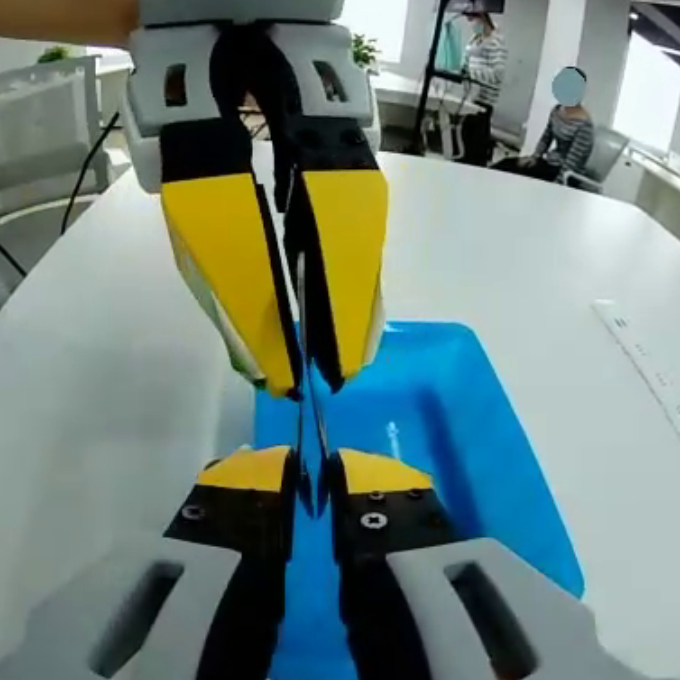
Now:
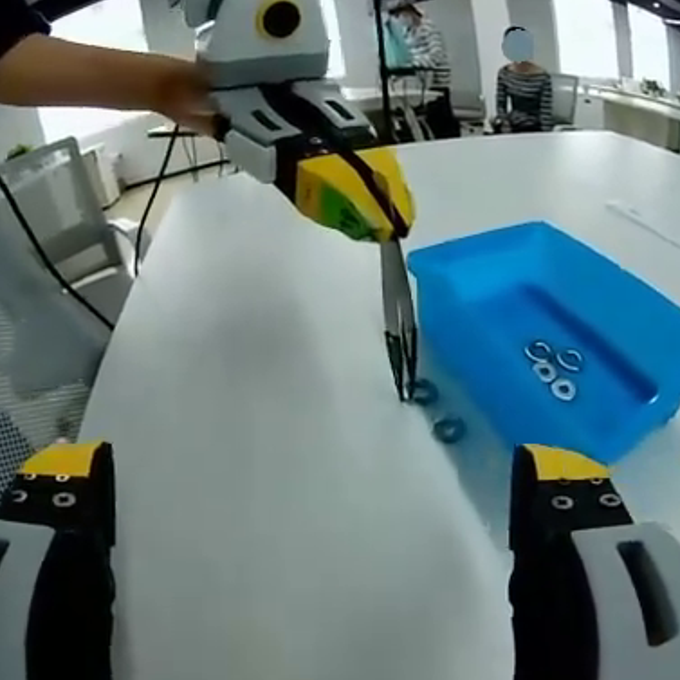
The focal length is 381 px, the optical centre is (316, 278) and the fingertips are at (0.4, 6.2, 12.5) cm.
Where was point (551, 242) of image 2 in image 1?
[464, 358]
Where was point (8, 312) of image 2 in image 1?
out of view
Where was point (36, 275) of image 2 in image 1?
out of view
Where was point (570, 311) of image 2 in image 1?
[455, 443]
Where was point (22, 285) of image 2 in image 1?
out of view
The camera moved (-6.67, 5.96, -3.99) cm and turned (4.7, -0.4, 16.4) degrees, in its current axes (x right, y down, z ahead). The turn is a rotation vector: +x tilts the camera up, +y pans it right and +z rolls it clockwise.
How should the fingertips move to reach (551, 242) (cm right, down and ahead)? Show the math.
Match in image 1: (464, 358)
Lens distortion: too large to triangulate
Depth by eye: about 24.0 cm
Right of the camera: about 17.1 cm
Down from the camera: about -2.6 cm
Offset = (right, down, depth) - fingertips = (17.1, -2.6, 24.0) - (0.4, 6.2, 12.5) = (16.7, -8.8, 11.5) cm
Between the fingers? no
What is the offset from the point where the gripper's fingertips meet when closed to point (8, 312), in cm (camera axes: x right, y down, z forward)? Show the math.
Match in image 1: out of view, so can't triangulate
Depth by eye: about 21.9 cm
Right of the camera: about -23.5 cm
Down from the camera: about 2.7 cm
Offset = (right, down, depth) - fingertips = (-23.5, 2.7, 21.9) - (0.4, 6.2, 12.5) = (-23.9, -3.5, 9.4) cm
Between the fingers? no
